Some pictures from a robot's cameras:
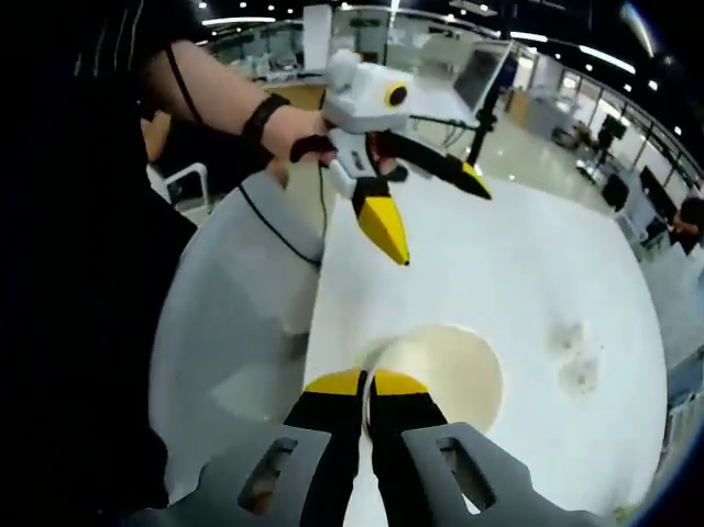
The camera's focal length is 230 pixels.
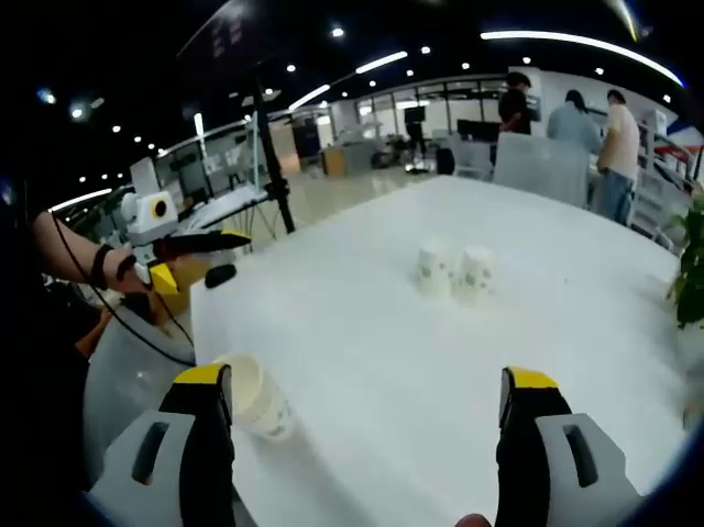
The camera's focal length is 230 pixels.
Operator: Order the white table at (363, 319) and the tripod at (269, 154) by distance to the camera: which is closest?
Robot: white table
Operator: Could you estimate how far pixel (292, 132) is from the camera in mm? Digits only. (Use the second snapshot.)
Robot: 5253
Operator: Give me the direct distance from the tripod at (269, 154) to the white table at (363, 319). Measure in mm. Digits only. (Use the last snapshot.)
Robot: 659
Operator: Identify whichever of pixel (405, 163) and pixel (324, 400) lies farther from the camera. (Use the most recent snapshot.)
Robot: pixel (405, 163)
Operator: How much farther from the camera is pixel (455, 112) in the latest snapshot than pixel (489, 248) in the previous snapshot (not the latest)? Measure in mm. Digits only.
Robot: 3984
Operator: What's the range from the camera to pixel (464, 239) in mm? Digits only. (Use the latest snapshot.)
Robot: 531
